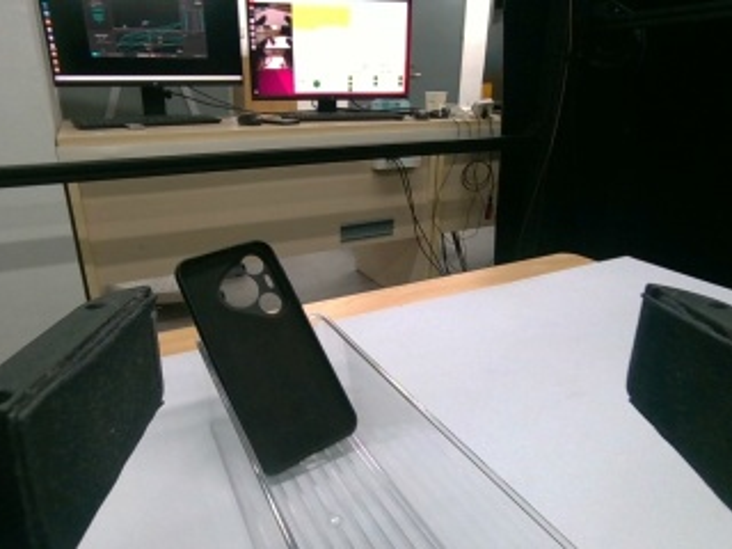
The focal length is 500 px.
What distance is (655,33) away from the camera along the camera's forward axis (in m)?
1.363

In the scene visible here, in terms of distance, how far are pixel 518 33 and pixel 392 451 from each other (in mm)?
1509

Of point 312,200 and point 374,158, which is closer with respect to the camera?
point 374,158

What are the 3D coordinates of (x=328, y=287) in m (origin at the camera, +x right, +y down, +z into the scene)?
(-0.172, 0.057, 2.225)

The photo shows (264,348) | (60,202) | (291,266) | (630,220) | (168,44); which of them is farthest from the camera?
(291,266)

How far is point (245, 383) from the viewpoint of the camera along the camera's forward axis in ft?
1.113

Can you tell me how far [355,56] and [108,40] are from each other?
84.4cm

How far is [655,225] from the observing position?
141.0 centimetres

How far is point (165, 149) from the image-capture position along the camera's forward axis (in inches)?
51.90

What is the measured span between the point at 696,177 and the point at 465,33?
102.35 inches

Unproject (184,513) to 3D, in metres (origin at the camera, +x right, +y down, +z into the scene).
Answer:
(-0.110, 0.145, 0.294)

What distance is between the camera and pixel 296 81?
5.976 feet

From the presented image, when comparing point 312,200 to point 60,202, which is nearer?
point 60,202

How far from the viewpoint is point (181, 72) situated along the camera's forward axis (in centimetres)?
164.9

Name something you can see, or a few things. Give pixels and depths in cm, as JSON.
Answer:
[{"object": "case", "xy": [261, 353], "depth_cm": 35.4}]

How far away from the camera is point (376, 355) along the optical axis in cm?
47.6

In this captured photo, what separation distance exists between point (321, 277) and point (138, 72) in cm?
113.6

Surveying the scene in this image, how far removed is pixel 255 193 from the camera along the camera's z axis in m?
1.517
